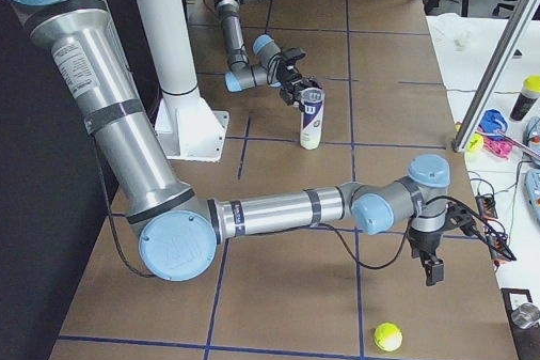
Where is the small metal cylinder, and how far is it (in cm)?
(524, 316), 108.1 cm
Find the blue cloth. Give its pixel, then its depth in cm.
(493, 121), 167.8 cm
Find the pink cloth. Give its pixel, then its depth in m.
(503, 149), 1.572 m
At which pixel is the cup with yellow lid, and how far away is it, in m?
(533, 85), 1.561 m
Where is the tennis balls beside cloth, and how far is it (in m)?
(476, 142), 1.551 m
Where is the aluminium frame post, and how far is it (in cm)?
(523, 17), 103.9 cm
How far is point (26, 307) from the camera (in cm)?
104.3
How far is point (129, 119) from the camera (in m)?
0.580
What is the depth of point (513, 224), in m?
1.364
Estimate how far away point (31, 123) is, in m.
0.972
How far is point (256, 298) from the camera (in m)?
1.101
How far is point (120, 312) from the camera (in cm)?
107.8
